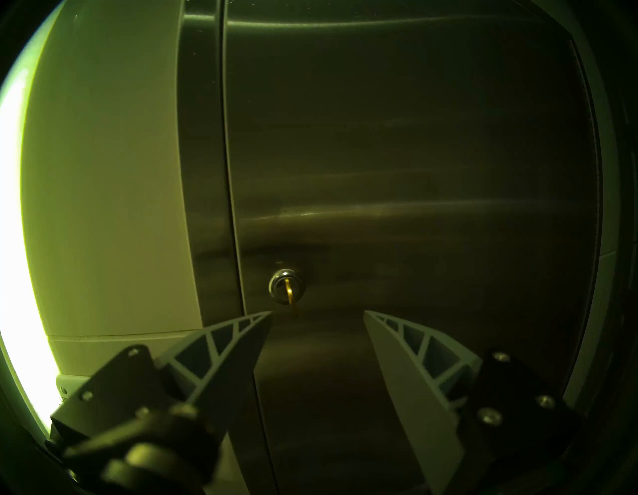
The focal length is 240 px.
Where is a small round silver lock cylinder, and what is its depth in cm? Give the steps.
Position in the image: (277, 282)
Edge pixels: (286, 268), (286, 305)
Apparent size = 305 - 268 = 37 px
Actual size ≈ 2.2 cm
Distance = focal length · actual size / apparent size = 240 · 2.2 / 37 = 14.3 cm
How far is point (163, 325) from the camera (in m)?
0.136
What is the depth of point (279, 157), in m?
0.130
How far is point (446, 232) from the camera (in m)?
0.155
